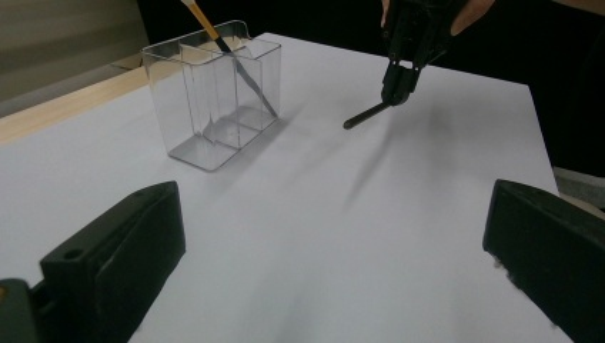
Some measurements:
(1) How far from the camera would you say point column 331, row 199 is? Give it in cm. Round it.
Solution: 27 centimeters
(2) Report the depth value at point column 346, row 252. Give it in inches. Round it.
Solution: 9 inches
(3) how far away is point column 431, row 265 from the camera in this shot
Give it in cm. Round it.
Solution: 22 centimeters
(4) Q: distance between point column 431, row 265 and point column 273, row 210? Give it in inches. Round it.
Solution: 5 inches
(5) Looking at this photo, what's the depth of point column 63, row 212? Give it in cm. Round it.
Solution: 24 centimeters
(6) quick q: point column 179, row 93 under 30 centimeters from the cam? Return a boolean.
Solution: true
